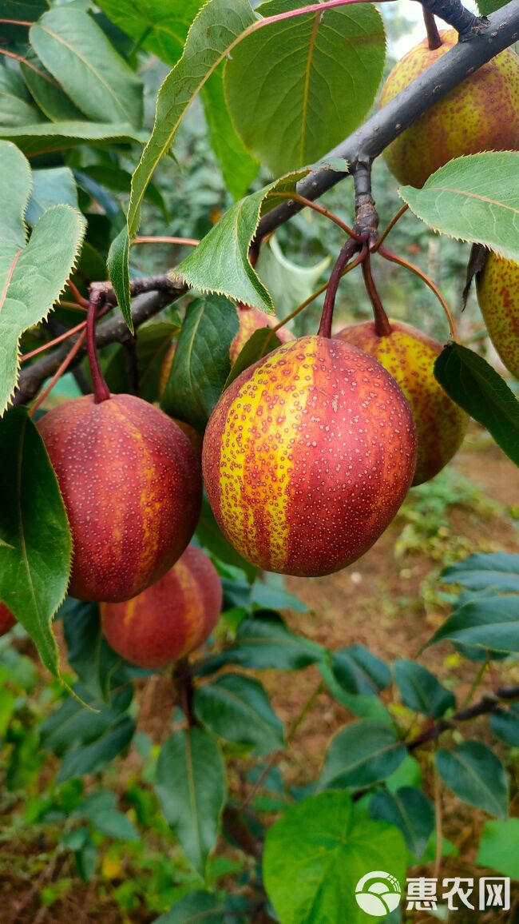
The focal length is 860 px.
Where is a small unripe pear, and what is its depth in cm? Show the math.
Location: (310, 456)
Opposite edges: (272, 569), (344, 342)
Span in pixels = sqrt((344 - 272)^2 + (569 - 342)^2) = 238 px
Real span: about 7.3 cm
Depth = focal length * real span / span in pixels = 860 * 7.3 / 238 = 26.4 cm
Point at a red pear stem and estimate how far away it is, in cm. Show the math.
Location: (93, 350)
Opposite edges: (94, 289), (99, 403)
Span in pixels = sqrt((99 - 94)^2 + (403 - 289)^2) = 114 px
Real span: about 4.1 cm
Depth = focal length * real span / span in pixels = 860 * 4.1 / 114 = 30.9 cm
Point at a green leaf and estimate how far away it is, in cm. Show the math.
Location: (192, 791)
Opposite edges: (187, 730), (201, 874)
Span in pixels = sqrt((201 - 187)^2 + (874 - 730)^2) = 145 px
Real span: about 8.2 cm
Depth = focal length * real span / span in pixels = 860 * 8.2 / 145 = 48.6 cm
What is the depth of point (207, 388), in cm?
32.5
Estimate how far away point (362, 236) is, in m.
0.28
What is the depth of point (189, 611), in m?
0.43
